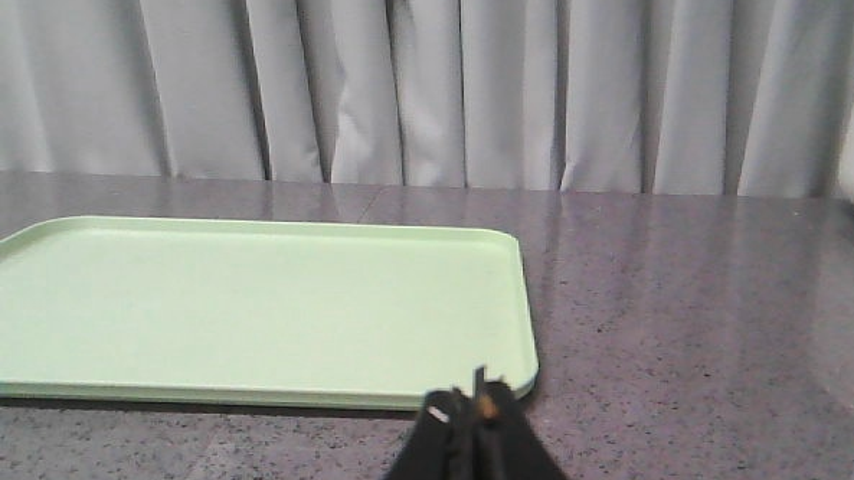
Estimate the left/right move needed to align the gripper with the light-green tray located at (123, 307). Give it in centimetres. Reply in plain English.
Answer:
Roughly 20.5 centimeters left.
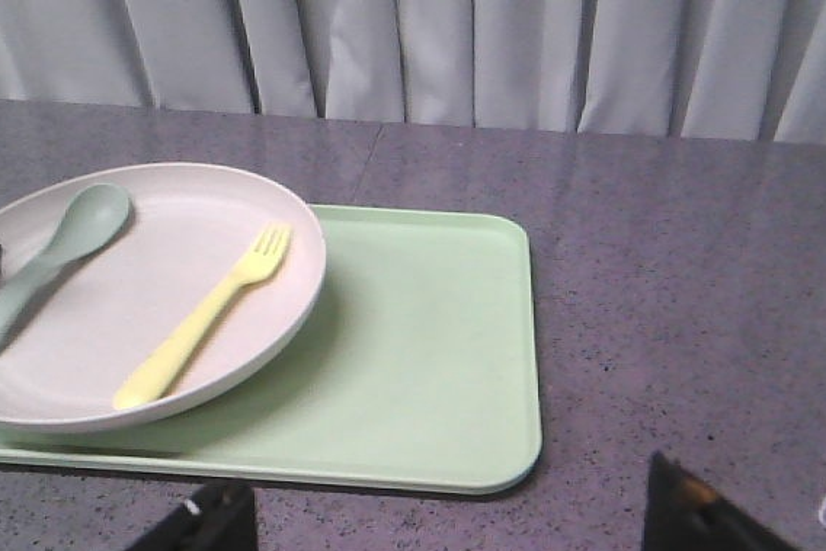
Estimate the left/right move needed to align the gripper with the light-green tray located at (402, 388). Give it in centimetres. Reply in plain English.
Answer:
Roughly 2.1 centimeters left.
